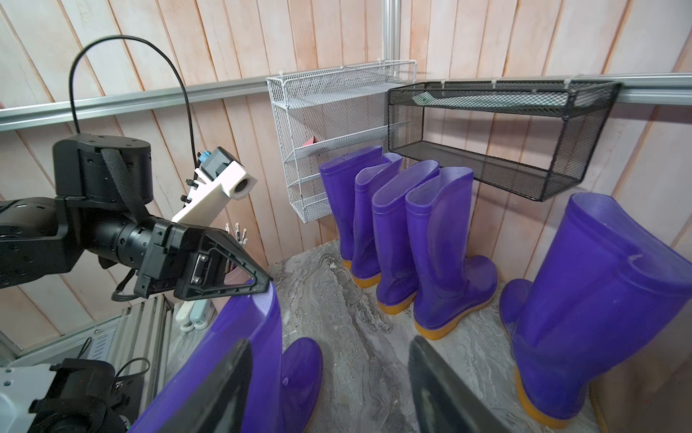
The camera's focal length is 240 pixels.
Does nudging the purple rain boot seen at 611,287 toward the right edge of the picture mean closing in on the purple rubber boot seen at 397,287 sideways?
=> no
Which statement about distance from the camera is true: the purple rubber boot seen at 397,287 is nearer or the purple rain boot seen at 611,287 is nearer?
=> the purple rain boot is nearer
Suppose the purple rubber boot seen at 397,287 and the purple rain boot seen at 611,287 were aligned directly in front of the lens, one behind the other. Which would be hidden, the purple rubber boot seen at 397,287 or the purple rain boot seen at 611,287?
=> the purple rubber boot
If the purple rubber boot seen at 397,287 stays put and the purple rain boot seen at 611,287 is nudged so they touch, which way is the purple rain boot seen at 611,287 nudged, right or left, as the camera sees it?
=> left
